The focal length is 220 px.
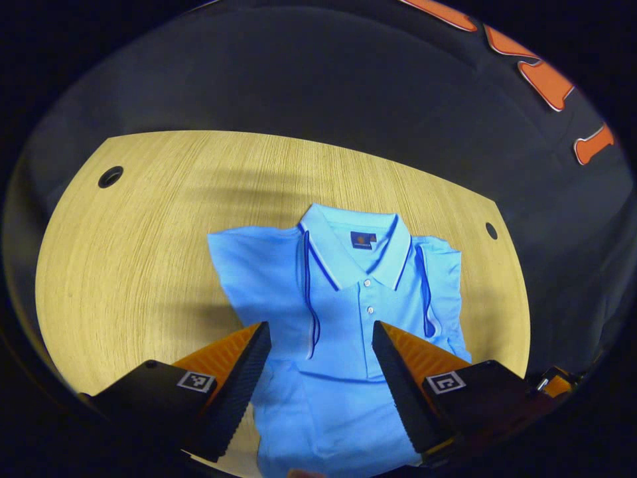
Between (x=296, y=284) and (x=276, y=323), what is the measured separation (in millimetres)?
56

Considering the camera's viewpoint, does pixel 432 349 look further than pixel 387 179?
No

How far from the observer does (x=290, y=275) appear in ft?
0.789

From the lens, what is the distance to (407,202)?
37.1 centimetres

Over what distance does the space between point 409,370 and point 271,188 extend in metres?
0.298

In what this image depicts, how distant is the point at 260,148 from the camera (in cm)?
34.0

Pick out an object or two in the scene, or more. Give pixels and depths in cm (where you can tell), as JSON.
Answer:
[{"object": "light blue polo shirt", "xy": [336, 312], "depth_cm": 23.4}, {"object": "wooden table", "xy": [131, 252]}]

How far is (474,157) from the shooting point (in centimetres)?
35.4

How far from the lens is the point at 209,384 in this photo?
60 millimetres

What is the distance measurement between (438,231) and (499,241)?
0.949ft

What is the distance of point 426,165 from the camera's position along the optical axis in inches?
16.43

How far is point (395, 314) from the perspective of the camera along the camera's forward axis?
25.2 centimetres

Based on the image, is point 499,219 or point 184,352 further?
point 499,219

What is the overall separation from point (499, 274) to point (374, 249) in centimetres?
37.5

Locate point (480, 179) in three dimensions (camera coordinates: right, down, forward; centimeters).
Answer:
(43.3, -18.4, 42.6)

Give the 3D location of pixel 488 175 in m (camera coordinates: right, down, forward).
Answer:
(0.446, -0.193, 0.401)

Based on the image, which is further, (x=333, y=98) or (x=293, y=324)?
(x=333, y=98)

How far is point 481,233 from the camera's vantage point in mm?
411
